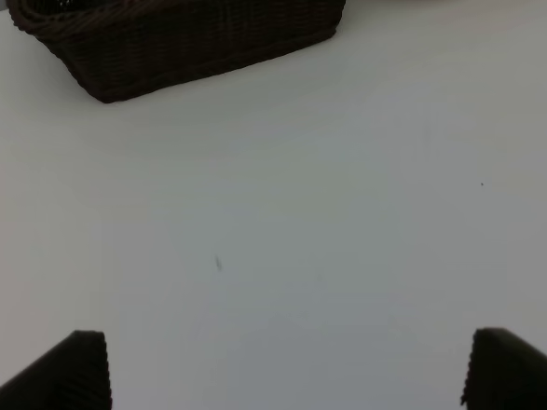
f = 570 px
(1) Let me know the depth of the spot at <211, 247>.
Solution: 16.1 in
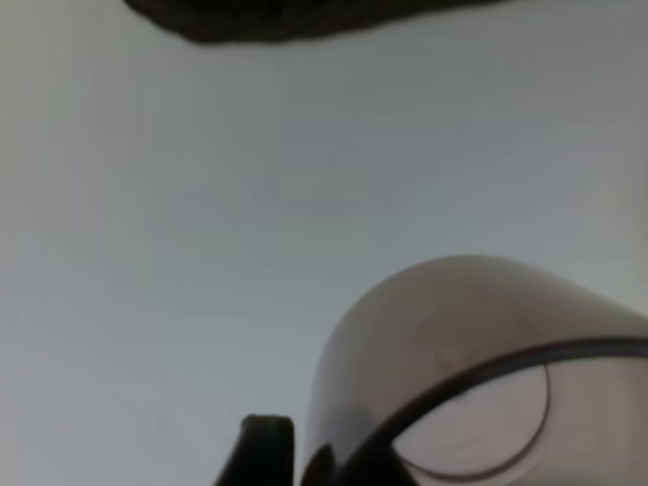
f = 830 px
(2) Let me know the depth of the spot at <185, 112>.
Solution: 12.6 in
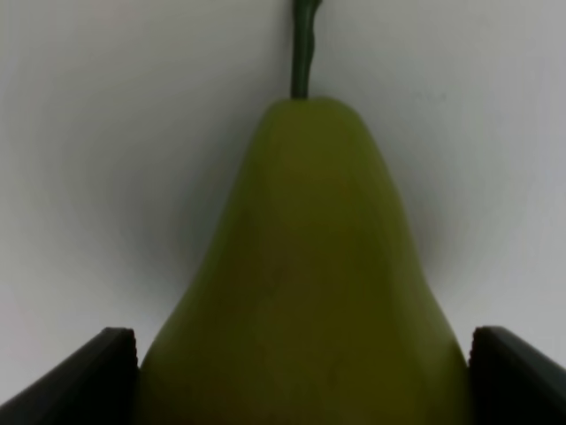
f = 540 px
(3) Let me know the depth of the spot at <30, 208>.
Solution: 5.6 in
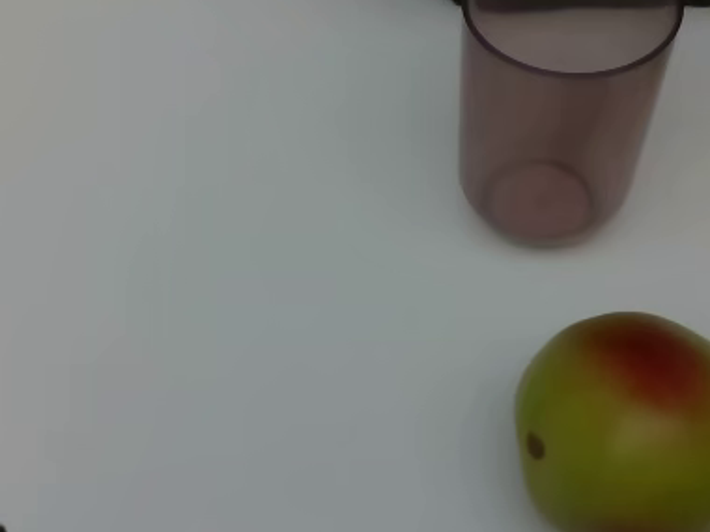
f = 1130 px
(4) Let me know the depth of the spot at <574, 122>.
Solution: 12.4 in
